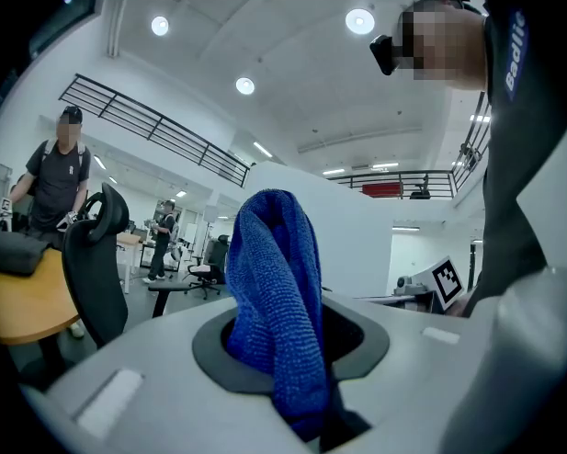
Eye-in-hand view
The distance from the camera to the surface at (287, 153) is 618 centimeters.
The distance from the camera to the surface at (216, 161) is 368 centimeters.
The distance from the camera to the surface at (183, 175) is 302 centimeters.
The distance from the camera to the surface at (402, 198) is 283 centimeters.
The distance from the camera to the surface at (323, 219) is 245 centimeters.
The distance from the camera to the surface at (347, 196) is 227 centimeters.
